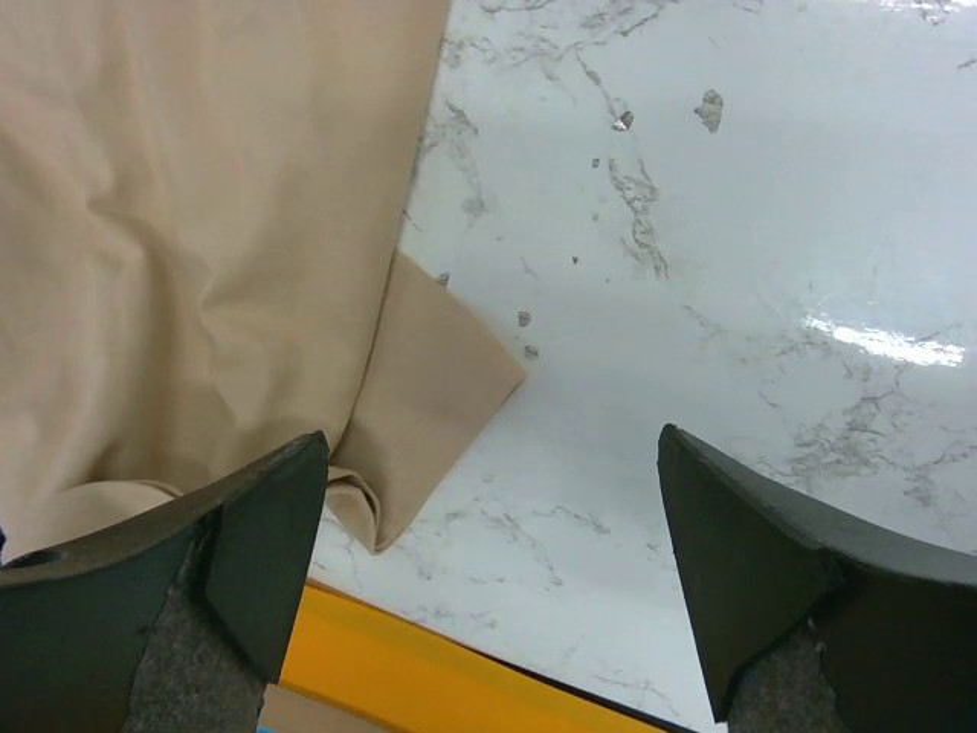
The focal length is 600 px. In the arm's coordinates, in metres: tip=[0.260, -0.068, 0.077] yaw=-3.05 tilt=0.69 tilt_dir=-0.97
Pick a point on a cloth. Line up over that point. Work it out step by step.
Cloth: at (435, 397)
Spot straight below the gripper: (565, 370)
Error right in the image ≈ -0.050 m
Error up in the image ≈ -0.017 m
Image right, in the arm's axes = (cos(yaw), sin(yaw)) = (cos(-3.05), sin(-3.05)) = (-0.996, -0.091)
Image up, in the arm's axes = (-sin(yaw), cos(yaw)) = (0.091, -0.996)
Move = error right × image right + error up × image up = -0.050 × (-0.996, -0.091) + (-0.017) × (0.091, -0.996) = (0.048, 0.021) m
Goal = tip + move = (0.260, -0.068) + (0.048, 0.021) = (0.308, -0.047) m
Length of the move = √(0.048² + 0.021²) = 0.052 m
Lined up before the move (within 0.02 m)? 0.052 ≥ 0.02, so no
